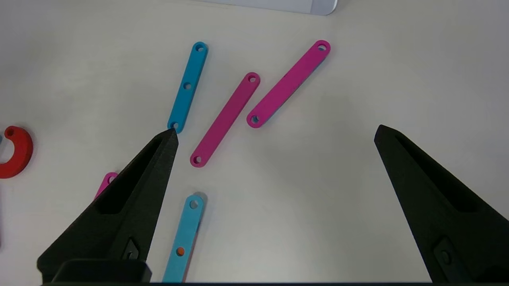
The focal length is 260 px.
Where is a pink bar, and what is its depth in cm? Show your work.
Position in the image: (223, 122)
Opposite edges: (194, 166), (256, 73)
Size in the image = sqrt((256 - 194)^2 + (166 - 73)^2) = 112 px
Physical size: about 12.7 cm
Distance from the camera = focal length * physical size / size in the image = 260 * 12.7 / 112 = 29.5 cm
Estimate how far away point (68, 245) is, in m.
0.069
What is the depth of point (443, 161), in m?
0.263
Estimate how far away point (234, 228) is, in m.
0.275
